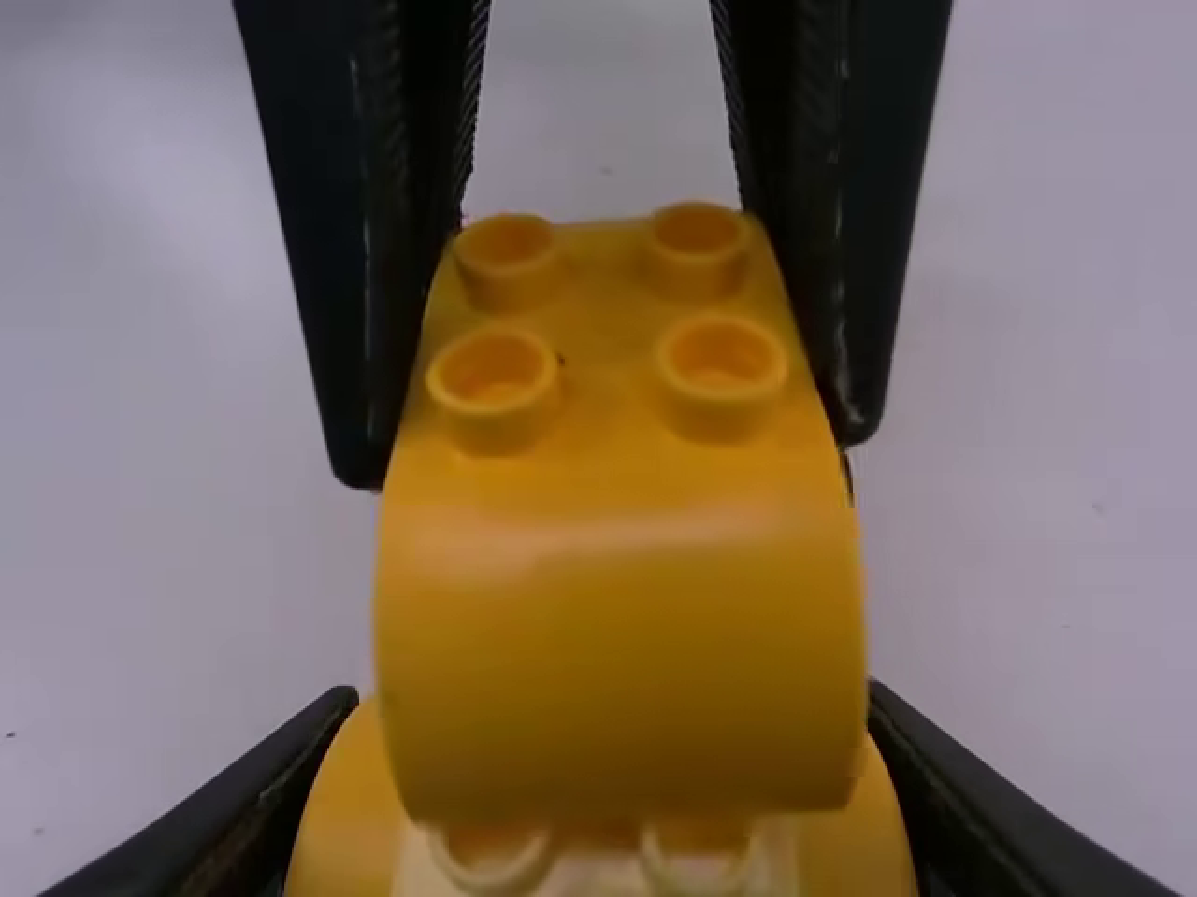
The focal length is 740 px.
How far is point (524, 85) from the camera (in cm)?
21.0
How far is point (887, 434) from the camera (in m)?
0.130
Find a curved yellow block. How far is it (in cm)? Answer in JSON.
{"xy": [620, 615], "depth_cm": 5.2}
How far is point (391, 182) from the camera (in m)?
0.055
